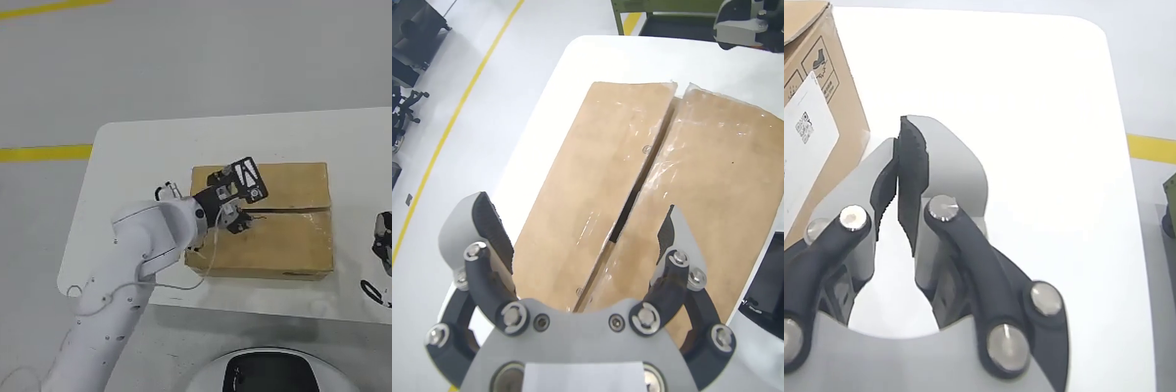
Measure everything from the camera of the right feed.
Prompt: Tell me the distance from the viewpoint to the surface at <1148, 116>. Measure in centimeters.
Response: Approximately 120.7 cm

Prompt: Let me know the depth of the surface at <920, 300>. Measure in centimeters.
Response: Approximately 25.8 cm

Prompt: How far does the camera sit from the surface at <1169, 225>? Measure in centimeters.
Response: Approximately 96.6 cm

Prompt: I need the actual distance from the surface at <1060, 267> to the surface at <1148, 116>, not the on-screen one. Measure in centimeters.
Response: Approximately 112.8 cm

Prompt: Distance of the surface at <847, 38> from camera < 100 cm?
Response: Yep

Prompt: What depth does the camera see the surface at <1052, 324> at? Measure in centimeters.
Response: Approximately 7.5 cm

